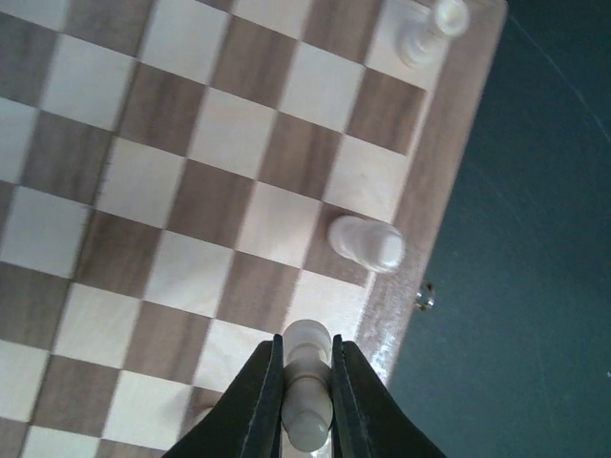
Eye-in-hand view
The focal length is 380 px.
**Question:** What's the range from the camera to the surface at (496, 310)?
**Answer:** 20.4 cm

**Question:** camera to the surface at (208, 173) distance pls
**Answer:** 15.4 cm

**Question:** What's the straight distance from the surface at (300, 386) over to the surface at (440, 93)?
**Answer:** 14.0 cm

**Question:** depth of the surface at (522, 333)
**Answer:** 20.7 cm

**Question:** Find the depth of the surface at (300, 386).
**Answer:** 8.7 cm

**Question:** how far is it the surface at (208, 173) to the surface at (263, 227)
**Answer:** 3.2 cm

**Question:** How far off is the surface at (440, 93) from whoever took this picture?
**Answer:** 16.6 cm

